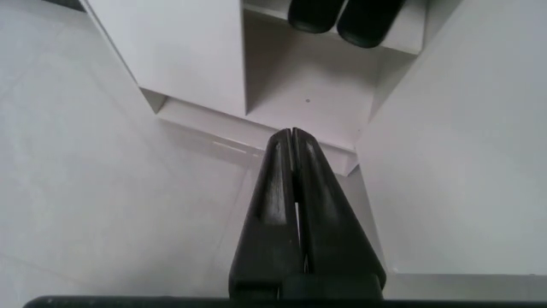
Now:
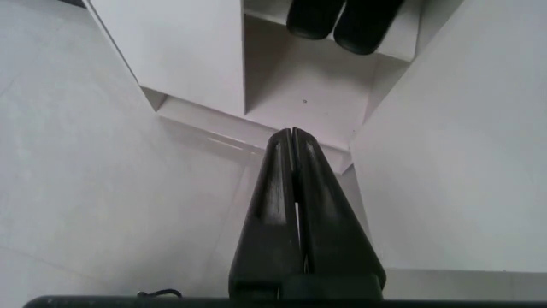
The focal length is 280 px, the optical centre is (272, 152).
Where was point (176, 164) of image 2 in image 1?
[176, 167]
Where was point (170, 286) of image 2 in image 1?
[169, 292]
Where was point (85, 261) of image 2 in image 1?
[82, 268]
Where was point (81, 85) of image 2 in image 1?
[81, 89]
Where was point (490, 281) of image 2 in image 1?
[506, 288]
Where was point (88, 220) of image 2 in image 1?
[86, 225]
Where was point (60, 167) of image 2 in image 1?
[58, 171]
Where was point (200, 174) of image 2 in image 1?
[201, 177]
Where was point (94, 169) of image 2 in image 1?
[93, 173]
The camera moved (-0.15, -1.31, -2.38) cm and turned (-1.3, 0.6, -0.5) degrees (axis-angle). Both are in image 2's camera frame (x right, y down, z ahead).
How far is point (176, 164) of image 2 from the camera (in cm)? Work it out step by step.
Match in image 1: (176, 167)
Lens distortion: small
Without the rotation = (176, 167) rotated by (1.3, -0.6, 0.5) degrees = (173, 160)
Parallax in y = 160 - 164 = -4 px, too small to triangulate
Estimated depth ≈ 85.8 cm
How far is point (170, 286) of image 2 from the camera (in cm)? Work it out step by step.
Match in image 1: (169, 292)
Lens distortion: small
Without the rotation = (169, 292) rotated by (1.3, -0.6, 0.5) degrees = (166, 284)
Parallax in x = 166 - 170 = -4 px, too small to triangulate
Estimated depth ≈ 72.3 cm
